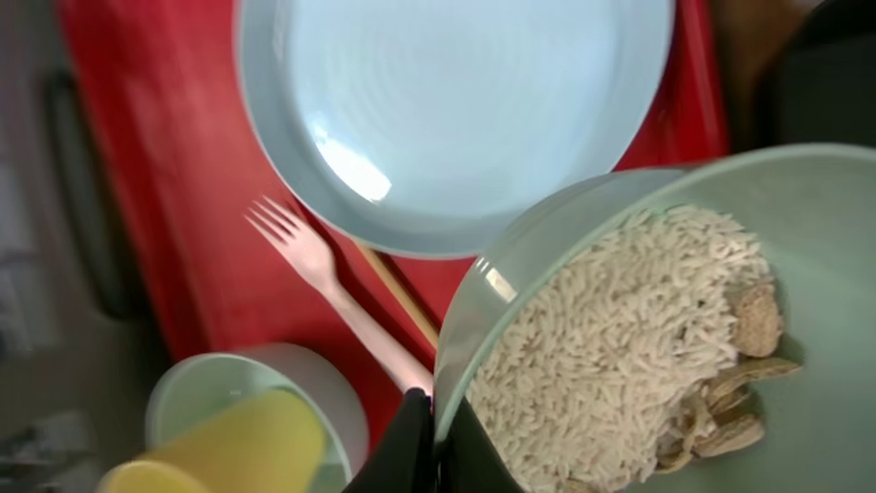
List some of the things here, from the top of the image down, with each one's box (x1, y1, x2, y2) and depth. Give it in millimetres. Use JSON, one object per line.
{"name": "red tray", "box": [60, 0, 727, 438], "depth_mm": 249}
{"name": "light blue plate", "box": [238, 0, 673, 257], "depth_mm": 209}
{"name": "pink fork", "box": [245, 196, 433, 396], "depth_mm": 237}
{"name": "white rice", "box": [467, 205, 769, 493], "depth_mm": 127}
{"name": "wooden chopstick", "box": [356, 242, 438, 348], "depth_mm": 227}
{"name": "brown mushroom piece", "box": [732, 283, 783, 357], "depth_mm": 119}
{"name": "light green cup", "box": [146, 344, 370, 493], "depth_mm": 245}
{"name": "brown mushroom piece", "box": [706, 357, 801, 408], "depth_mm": 123}
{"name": "brown mushroom piece", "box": [709, 388, 751, 415], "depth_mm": 126}
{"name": "yellow cylindrical object", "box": [99, 390, 326, 493], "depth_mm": 218}
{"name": "brown mushroom piece", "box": [656, 394, 712, 474], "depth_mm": 127}
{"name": "brown mushroom piece", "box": [694, 414, 765, 457], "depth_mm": 124}

